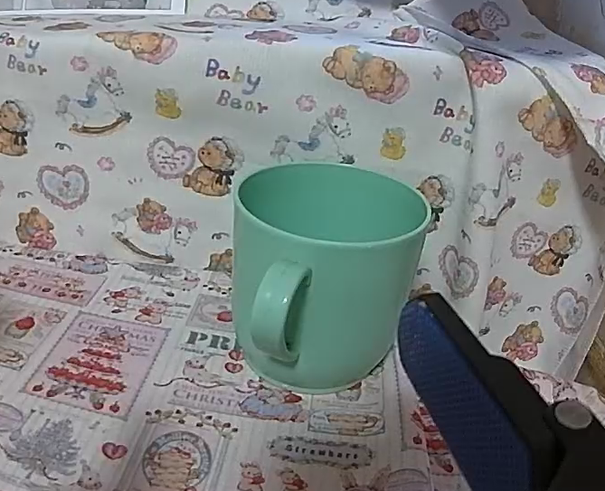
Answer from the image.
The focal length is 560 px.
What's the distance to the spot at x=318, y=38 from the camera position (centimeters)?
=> roughly 30.3 cm
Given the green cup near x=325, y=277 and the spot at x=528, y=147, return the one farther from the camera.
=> the spot at x=528, y=147
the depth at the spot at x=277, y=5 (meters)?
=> roughly 0.372 m
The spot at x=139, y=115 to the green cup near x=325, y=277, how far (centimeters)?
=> roughly 15.8 cm
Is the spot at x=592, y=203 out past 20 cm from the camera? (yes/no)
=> yes
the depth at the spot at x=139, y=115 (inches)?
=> roughly 12.0 in
